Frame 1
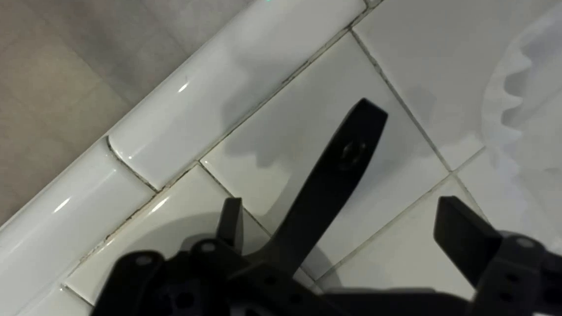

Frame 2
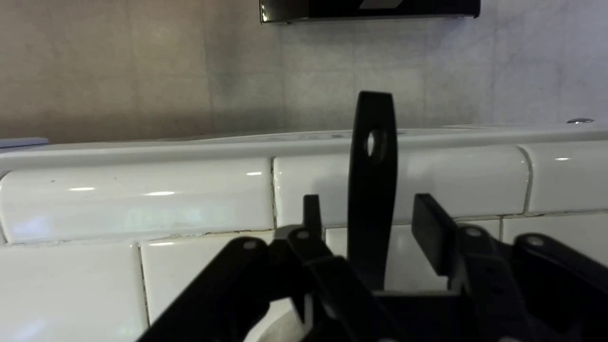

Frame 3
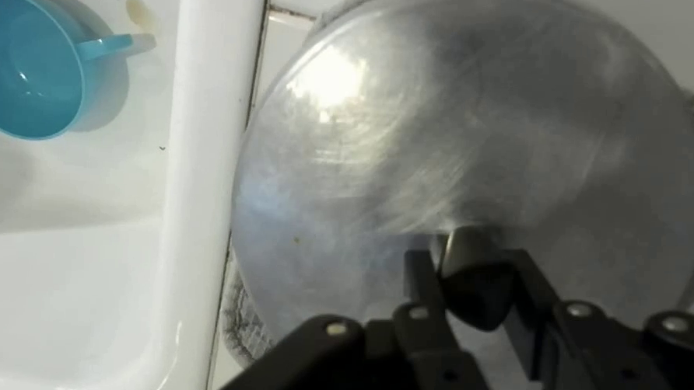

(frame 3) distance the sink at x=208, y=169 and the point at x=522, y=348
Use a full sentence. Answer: The vector from the sink at x=208, y=169 to the point at x=522, y=348 has a length of 6 inches.
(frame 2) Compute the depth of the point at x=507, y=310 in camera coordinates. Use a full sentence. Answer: The distance between the lens and the point at x=507, y=310 is 3 inches.
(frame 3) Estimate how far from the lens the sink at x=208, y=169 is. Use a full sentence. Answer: Looking through the camera, the sink at x=208, y=169 is about 9 inches away.
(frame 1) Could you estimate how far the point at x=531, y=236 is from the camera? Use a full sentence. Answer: The image puts the point at x=531, y=236 at a depth of 10 inches.
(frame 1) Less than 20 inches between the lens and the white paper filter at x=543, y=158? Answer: yes
